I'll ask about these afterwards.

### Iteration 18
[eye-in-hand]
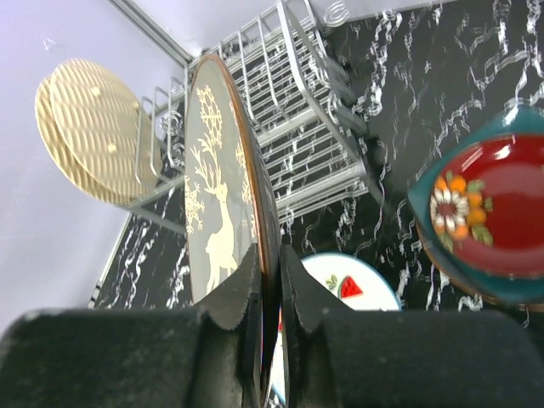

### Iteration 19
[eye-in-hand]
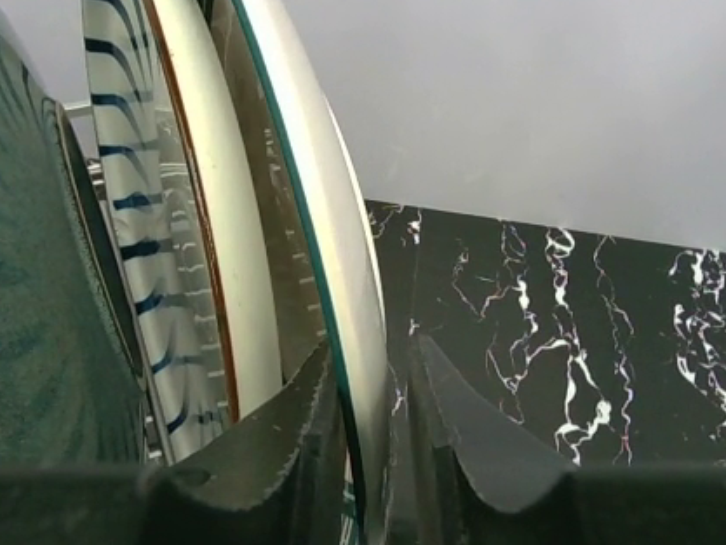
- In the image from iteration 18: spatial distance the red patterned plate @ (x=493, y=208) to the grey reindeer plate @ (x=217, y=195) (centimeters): 29.9
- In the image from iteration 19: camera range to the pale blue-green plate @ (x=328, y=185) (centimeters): 11.7
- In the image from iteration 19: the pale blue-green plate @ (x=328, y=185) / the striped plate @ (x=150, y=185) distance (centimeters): 18.7
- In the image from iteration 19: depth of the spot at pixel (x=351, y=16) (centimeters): 48.3
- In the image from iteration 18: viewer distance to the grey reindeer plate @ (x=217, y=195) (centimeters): 24.2
